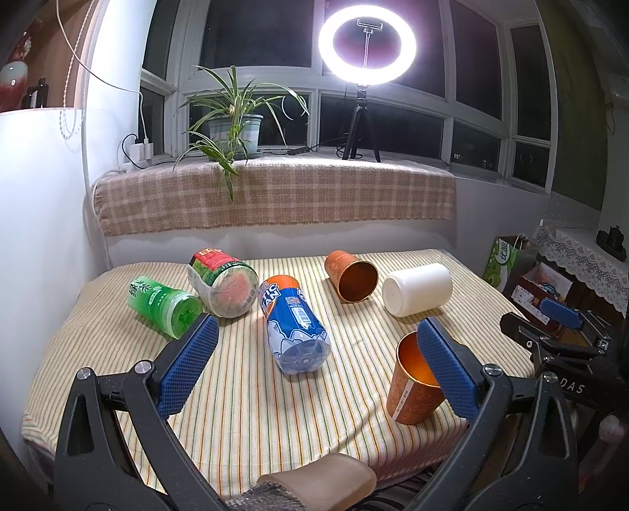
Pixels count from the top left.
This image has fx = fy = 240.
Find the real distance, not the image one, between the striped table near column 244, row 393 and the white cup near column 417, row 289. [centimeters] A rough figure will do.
26 centimeters

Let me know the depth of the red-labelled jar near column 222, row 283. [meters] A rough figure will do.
0.29 meters

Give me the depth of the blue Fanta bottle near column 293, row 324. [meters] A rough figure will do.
0.23 meters

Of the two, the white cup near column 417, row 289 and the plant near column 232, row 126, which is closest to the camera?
the white cup

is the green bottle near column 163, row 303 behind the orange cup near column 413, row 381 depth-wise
yes

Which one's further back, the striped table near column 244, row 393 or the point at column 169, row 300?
the point at column 169, row 300

